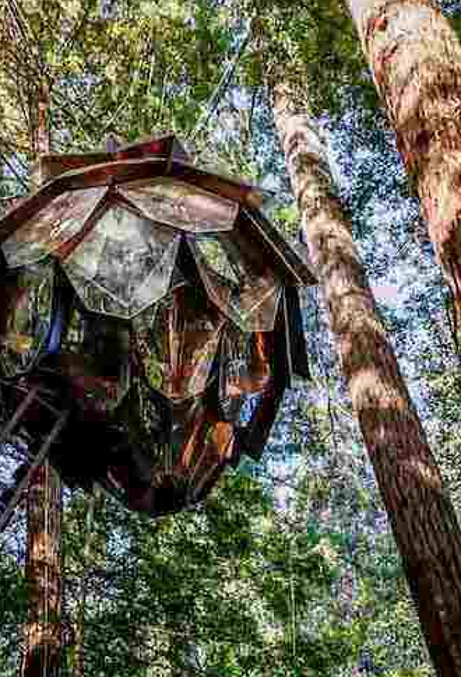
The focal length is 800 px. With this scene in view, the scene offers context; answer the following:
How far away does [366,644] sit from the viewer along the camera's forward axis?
49.5 ft

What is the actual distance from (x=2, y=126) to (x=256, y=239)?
5.98 m

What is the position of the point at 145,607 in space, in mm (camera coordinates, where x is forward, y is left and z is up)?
(8477, 906, -2821)

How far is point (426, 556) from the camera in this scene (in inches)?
202

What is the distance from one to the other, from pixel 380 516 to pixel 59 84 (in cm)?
874

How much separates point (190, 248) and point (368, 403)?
2751 millimetres

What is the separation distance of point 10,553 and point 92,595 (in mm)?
1012

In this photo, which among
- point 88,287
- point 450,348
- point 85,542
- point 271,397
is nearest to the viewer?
point 88,287

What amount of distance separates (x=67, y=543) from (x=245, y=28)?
19.2ft

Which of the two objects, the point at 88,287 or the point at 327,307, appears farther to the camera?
the point at 327,307

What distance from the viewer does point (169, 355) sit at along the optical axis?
3.90 metres

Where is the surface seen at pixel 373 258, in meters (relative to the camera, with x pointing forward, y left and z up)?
(12.11, -2.09, 1.20)

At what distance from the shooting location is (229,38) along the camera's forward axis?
854 cm

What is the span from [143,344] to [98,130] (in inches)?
181

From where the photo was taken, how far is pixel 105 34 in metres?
8.63

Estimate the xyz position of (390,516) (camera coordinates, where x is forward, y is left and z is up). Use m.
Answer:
(5.44, -1.04, -1.17)

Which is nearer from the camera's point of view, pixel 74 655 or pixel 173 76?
pixel 74 655

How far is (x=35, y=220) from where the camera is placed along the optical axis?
397 cm

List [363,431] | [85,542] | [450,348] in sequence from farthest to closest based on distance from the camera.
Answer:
[450,348]
[85,542]
[363,431]

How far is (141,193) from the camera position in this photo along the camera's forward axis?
3974mm

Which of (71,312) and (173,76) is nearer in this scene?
(71,312)

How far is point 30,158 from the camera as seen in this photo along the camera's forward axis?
756cm

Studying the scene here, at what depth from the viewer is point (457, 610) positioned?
4838mm
